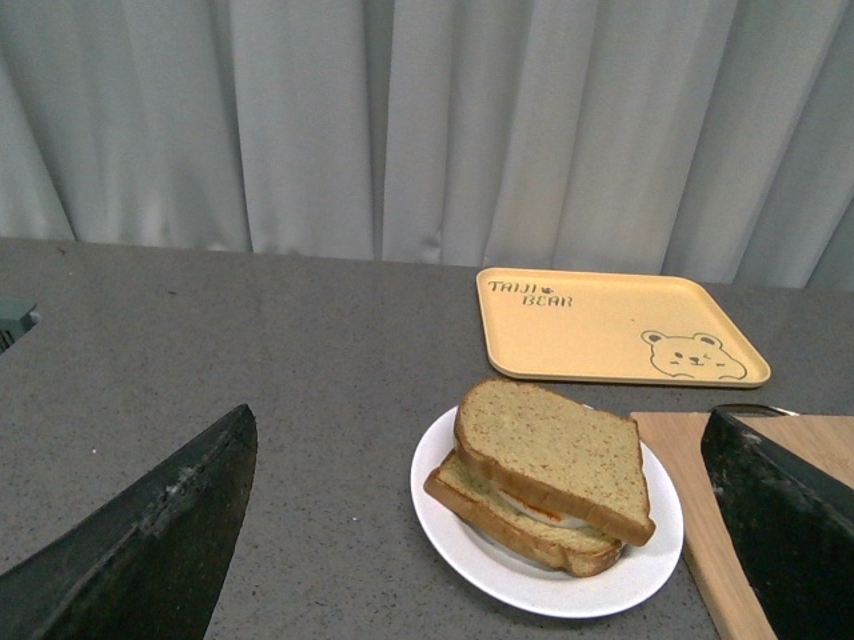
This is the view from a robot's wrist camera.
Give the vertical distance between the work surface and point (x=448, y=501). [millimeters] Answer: approx. 34 mm
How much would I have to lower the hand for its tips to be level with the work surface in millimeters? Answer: approx. 265 mm
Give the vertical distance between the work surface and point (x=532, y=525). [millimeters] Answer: approx. 32 mm
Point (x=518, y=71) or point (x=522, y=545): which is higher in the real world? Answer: point (x=518, y=71)
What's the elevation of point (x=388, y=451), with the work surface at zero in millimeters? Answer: approx. 0 mm
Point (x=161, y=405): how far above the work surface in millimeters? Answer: approx. 0 mm
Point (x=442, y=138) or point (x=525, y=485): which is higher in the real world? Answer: point (x=442, y=138)
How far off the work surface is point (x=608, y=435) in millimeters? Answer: approx. 61 mm
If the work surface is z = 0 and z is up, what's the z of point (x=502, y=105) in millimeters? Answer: approx. 223 mm
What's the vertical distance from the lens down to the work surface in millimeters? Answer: approx. 338 mm
